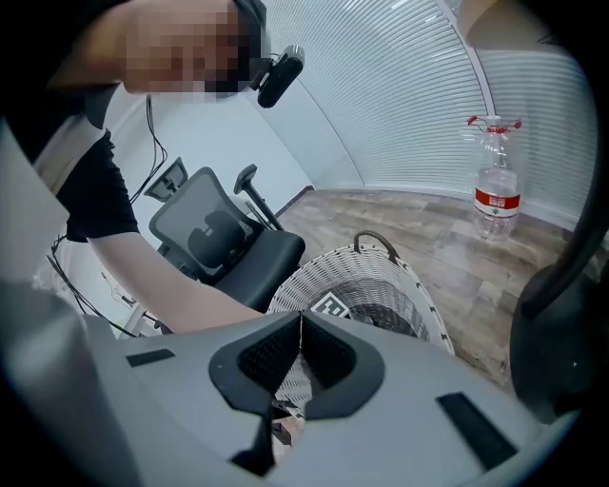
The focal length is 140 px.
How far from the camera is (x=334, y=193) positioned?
1.800 m

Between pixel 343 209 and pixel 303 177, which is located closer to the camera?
pixel 343 209

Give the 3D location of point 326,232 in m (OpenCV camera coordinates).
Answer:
(0.201, -0.078, 1.284)

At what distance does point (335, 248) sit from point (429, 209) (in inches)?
27.80

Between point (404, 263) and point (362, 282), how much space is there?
0.228 m

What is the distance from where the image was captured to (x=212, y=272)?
2.460 ft

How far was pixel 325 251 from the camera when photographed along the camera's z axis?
110.4 centimetres

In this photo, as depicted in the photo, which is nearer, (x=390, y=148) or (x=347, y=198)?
(x=390, y=148)

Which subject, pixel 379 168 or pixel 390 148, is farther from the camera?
pixel 379 168

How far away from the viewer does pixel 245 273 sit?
603 mm

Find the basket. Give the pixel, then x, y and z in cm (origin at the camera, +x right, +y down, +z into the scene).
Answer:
[382,276], at (22.8, 10.4, 38.8)

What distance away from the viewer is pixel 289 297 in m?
0.452

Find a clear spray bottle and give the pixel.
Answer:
[497, 189]

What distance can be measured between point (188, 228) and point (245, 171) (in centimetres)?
58.7

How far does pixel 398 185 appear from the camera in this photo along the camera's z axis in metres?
1.031

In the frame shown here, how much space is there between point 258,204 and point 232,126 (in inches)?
84.92

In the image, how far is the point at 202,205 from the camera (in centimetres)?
73.8

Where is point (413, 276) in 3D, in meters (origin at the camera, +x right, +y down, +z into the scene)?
(0.197, 0.064, 0.221)

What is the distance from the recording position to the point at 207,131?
5.340ft
